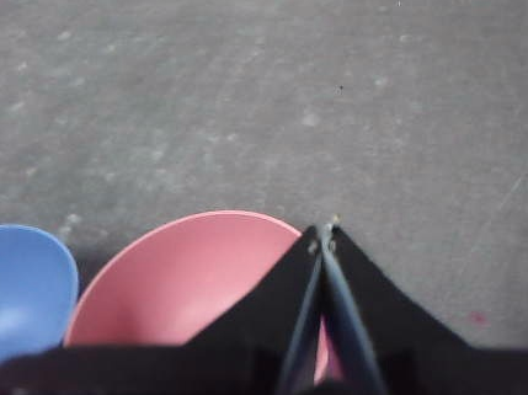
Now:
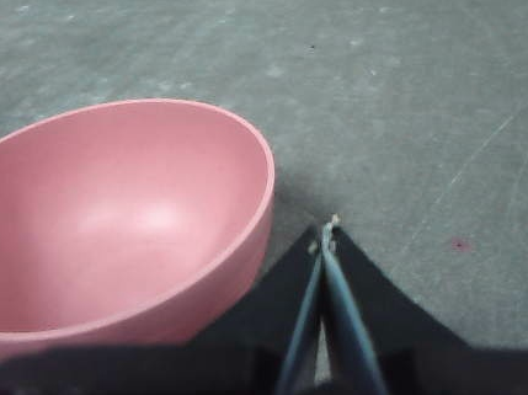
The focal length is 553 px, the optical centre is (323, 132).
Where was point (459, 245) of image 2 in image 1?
[478, 319]
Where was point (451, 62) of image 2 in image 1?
[468, 108]
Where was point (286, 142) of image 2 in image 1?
[327, 205]
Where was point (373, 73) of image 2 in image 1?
[398, 122]
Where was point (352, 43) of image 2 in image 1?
[377, 83]
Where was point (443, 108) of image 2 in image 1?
[462, 166]
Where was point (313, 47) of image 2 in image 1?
[341, 88]
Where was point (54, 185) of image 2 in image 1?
[153, 282]
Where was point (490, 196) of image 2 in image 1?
[503, 267]
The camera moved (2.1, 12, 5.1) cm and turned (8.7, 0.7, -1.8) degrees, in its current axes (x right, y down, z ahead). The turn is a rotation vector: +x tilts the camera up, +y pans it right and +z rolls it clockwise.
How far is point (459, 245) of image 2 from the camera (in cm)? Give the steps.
Same point in image 1: (478, 319)
Lens distortion: small
Without the rotation = (478, 319) rotated by (-8.7, -0.7, 1.8) degrees = (473, 423)
Shift in y = 423 − 245 = 178 px
Pixels from centre = 423 − 132 = 291 px
Depth = (focal length × move down − pixels from centre × move ahead) ÷ shift = (553 × 12 − 291 × 5.1) ÷ 178 = (6636 − 1484.1) ÷ 178 = 5151.9 ÷ 178 = 28.9 cm
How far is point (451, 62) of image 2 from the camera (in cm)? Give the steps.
Same point in image 1: (468, 108)
Lens distortion: small
Without the rotation = (468, 108) rotated by (-8.7, -0.7, 1.8) degrees = (461, 197)
Shift in y = 197 − 62 = 135 px
Pixels from centre = 197 − 132 = 65 px
Depth = (focal length × move down − pixels from centre × move ahead) ÷ shift = (553 × 12 − 65 × 5.1) ÷ 135 = (6636 − 331.5) ÷ 135 = 6304.5 ÷ 135 = 46.7 cm
